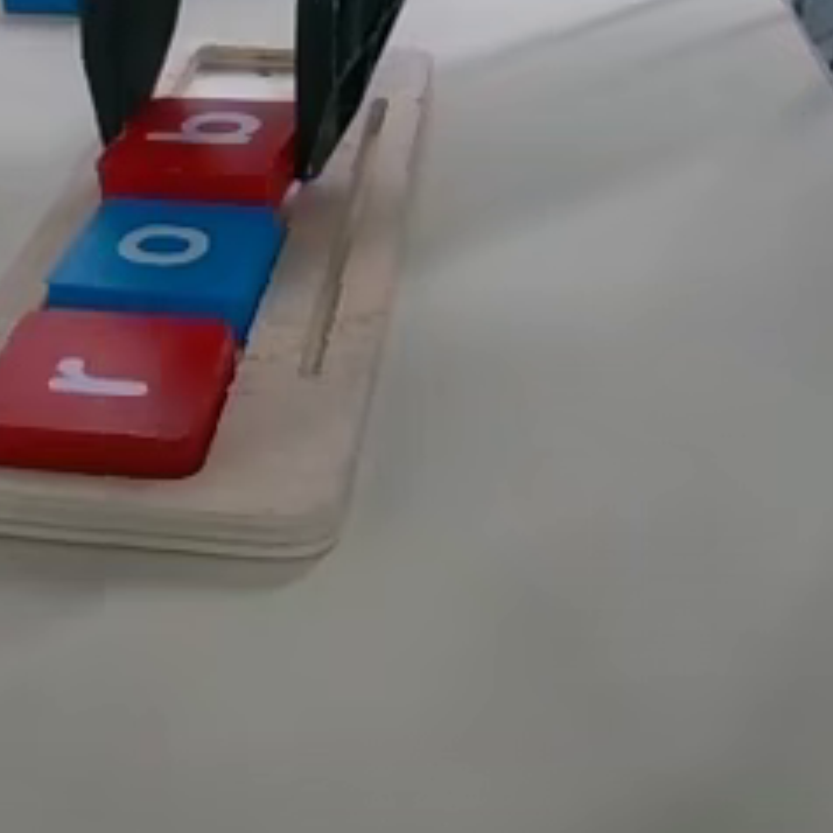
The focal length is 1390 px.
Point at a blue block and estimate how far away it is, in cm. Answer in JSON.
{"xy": [145, 257], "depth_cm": 20.5}
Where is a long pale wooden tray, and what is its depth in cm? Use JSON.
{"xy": [271, 495], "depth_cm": 16.8}
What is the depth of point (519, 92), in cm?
29.1
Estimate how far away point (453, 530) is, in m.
0.172
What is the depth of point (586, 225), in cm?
23.9
